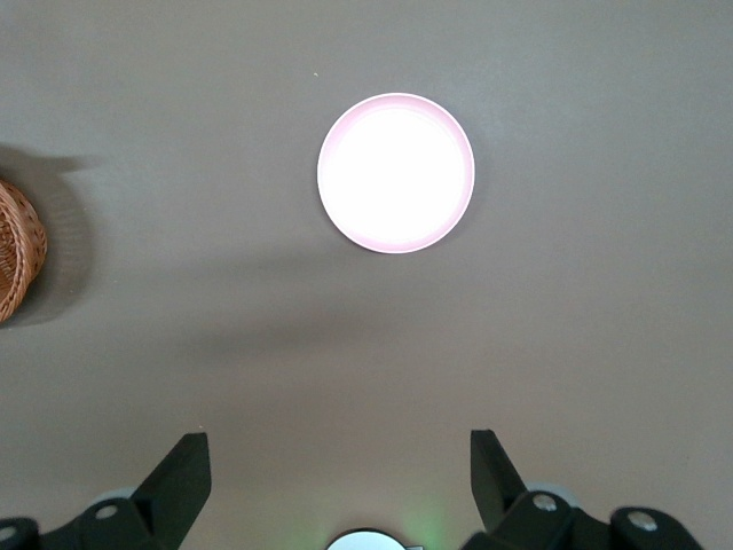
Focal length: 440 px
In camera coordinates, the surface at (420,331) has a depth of 61.9 centimetres.
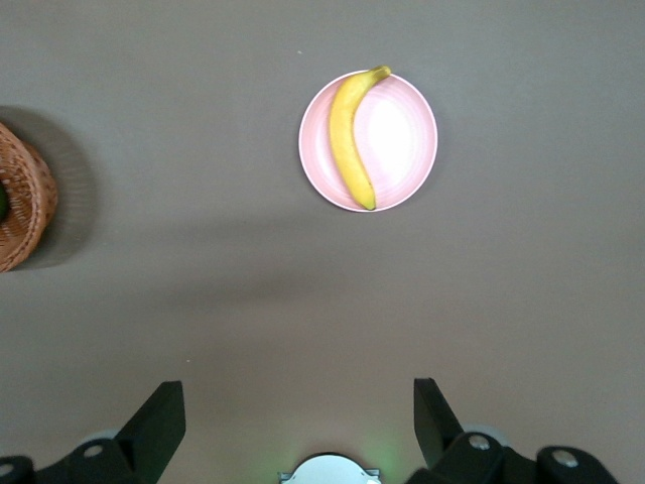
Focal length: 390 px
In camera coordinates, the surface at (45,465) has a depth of 72.1 centimetres.
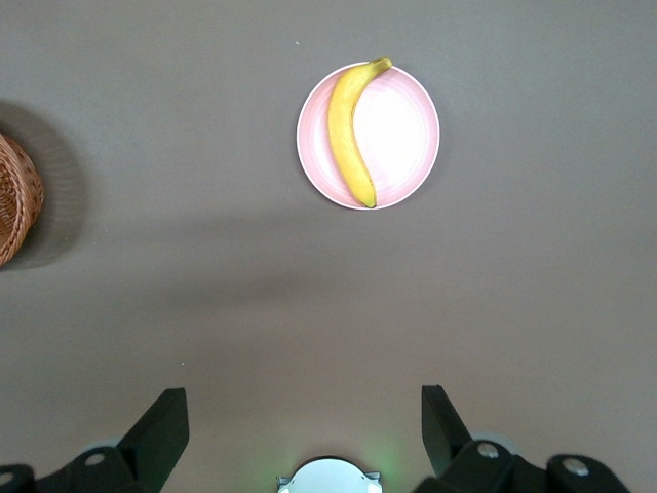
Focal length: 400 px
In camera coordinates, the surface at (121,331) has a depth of 64.3 centimetres.
